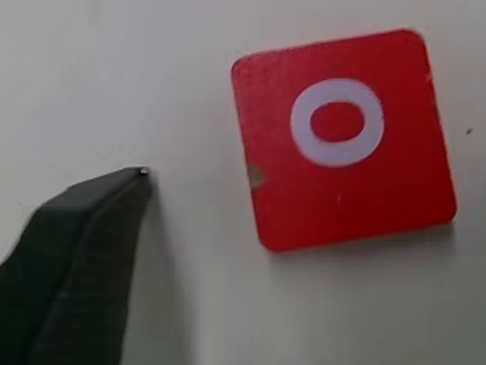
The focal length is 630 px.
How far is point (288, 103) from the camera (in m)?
0.097
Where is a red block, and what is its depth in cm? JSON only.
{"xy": [342, 135], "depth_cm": 9.6}
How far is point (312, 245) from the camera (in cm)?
9.6
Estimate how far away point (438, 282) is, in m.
0.103
